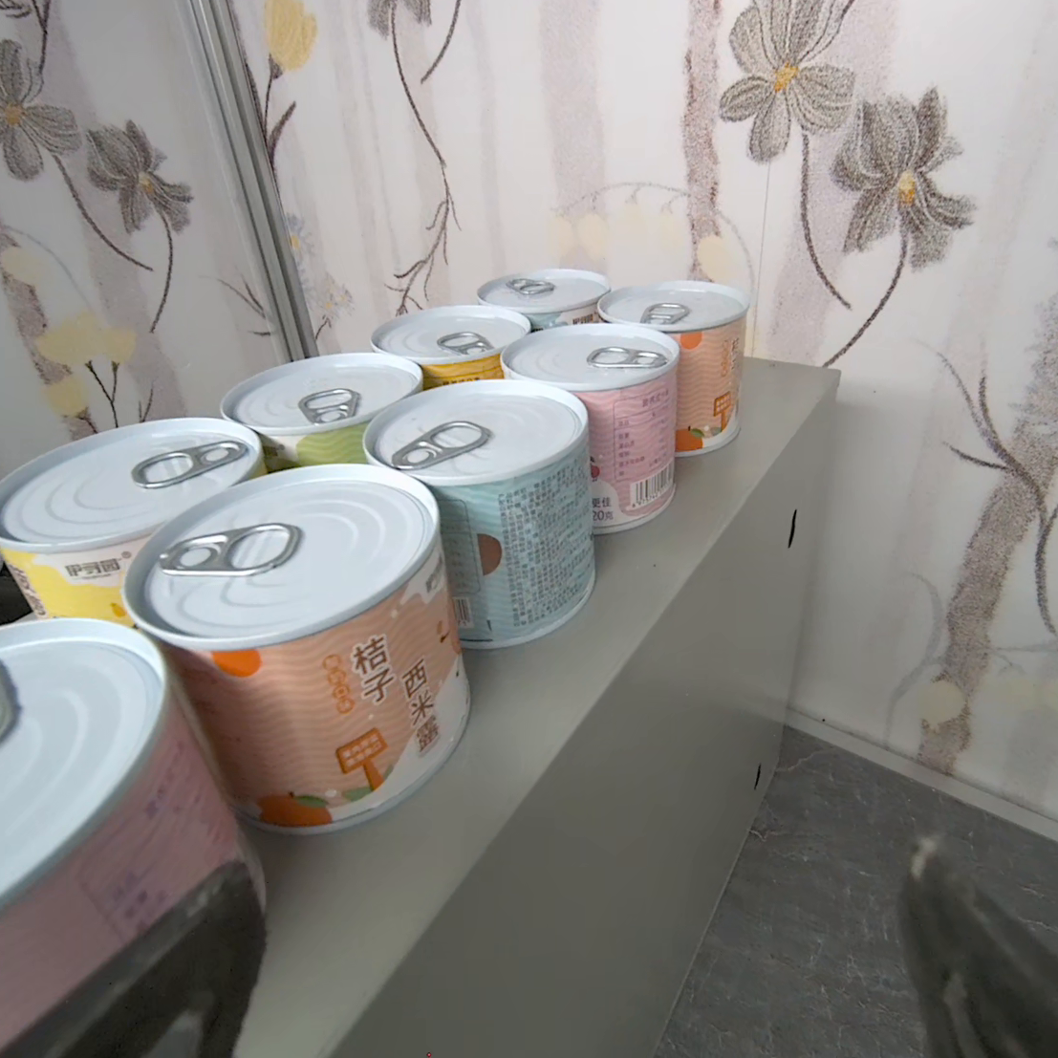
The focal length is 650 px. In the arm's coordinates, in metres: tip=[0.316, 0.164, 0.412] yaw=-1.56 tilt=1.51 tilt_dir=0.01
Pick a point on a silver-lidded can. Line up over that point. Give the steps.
Silver-lidded can: at (488, 440)
Where the gripper would land: (572, 901)
Offset right in the picture ≈ -0.026 m
Offset up in the picture ≈ 0.142 m
Picture right, in the arm's axes = (cos(yaw), sin(yaw)) = (cos(-1.56), sin(-1.56)) = (0.011, -1.000)
Picture up, in the arm's axes = (-sin(yaw), cos(yaw)) = (1.000, 0.011)
Move = offset right × picture right + offset up × picture up = -0.026 × (0.011, -1.000) + 0.142 × (1.000, 0.011) = (0.142, 0.028) m
Target = tip + move = (0.316, 0.164) + (0.142, 0.028) = (0.458, 0.192) m
Distance to move = √(0.142² + 0.028²) = 0.145 m
Lined up to begin with (within 0.02 m)? 0.145 ≥ 0.02, so no
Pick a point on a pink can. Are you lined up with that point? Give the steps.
Pink can: at (609, 364)
Where the gripper would land: (572, 901)
Offset right in the picture ≈ 0.016 m
Offset up in the picture ≈ 0.204 m
Picture right, in the arm's axes = (cos(yaw), sin(yaw)) = (cos(-1.56), sin(-1.56)) = (0.011, -1.000)
Picture up, in the arm's axes = (-sin(yaw), cos(yaw)) = (1.000, 0.011)
Move = offset right × picture right + offset up × picture up = 0.016 × (0.011, -1.000) + 0.204 × (1.000, 0.011) = (0.204, -0.014) m
Target = tip + move = (0.316, 0.164) + (0.204, -0.014) = (0.520, 0.150) m
Distance to move = √(0.204² + (-0.014)²) = 0.204 m
Lined up (within 0.02 m)? 0.204 ≥ 0.02, so no
